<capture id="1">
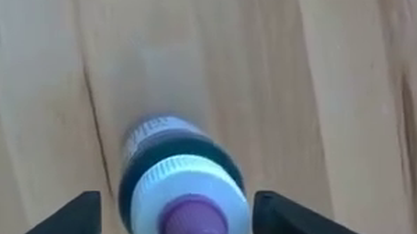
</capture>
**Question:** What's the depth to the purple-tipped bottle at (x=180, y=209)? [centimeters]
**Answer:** 9.8 cm.

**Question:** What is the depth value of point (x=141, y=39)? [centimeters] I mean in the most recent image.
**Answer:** 18.9 cm.

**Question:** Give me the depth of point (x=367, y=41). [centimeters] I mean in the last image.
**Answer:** 20.7 cm.

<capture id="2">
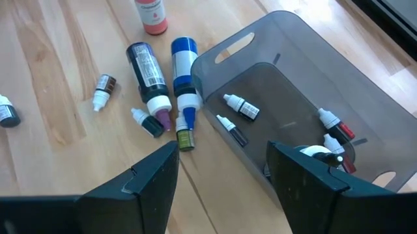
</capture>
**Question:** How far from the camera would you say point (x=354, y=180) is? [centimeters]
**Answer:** 6.6 cm.

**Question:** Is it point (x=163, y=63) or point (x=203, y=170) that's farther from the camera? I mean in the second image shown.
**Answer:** Point (x=163, y=63).

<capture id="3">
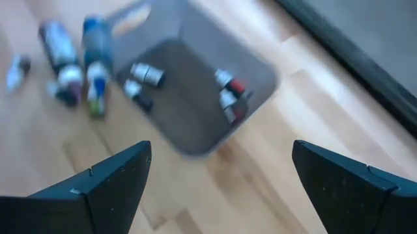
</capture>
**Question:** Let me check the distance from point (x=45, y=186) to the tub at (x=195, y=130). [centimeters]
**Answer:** 19.1 cm.

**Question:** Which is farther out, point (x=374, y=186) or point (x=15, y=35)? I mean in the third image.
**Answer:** Point (x=15, y=35).

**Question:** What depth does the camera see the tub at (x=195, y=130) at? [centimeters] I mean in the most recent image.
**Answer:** 28.6 cm.

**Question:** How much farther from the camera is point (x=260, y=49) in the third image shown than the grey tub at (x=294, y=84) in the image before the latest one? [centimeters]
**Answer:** 5.8 cm.

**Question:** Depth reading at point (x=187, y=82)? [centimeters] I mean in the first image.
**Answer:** 19.3 cm.

